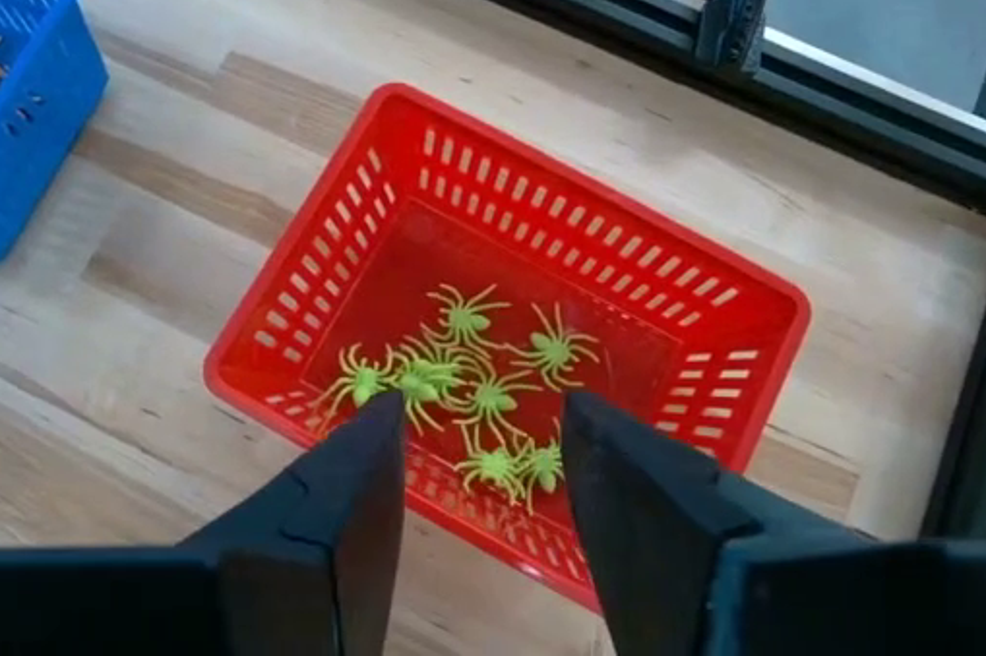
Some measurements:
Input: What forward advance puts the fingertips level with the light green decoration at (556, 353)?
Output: about 5 in
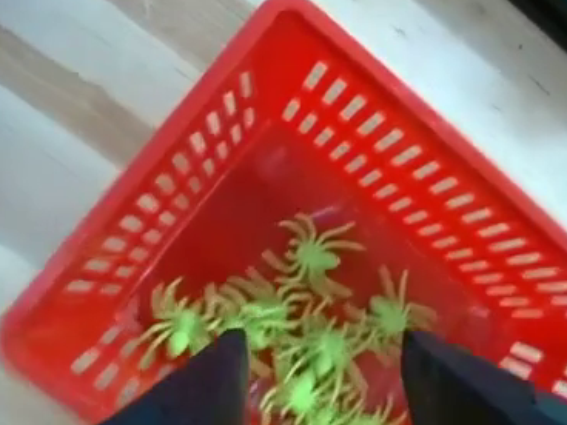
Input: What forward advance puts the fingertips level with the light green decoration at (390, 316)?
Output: about 3 in
